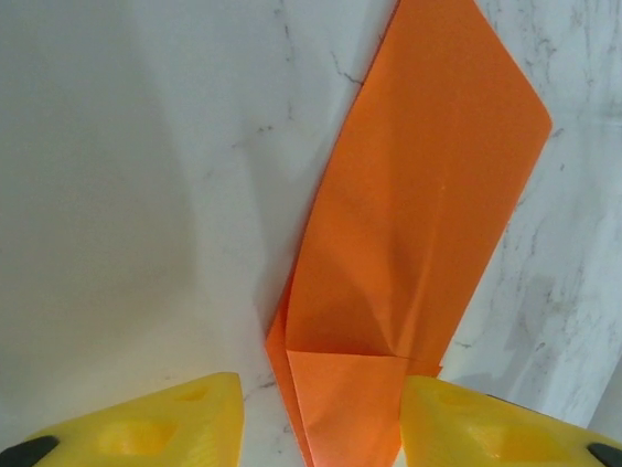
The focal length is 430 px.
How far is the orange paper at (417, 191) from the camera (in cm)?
12.4
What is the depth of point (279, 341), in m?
0.105
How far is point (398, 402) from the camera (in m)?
0.156
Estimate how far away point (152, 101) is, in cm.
6.7
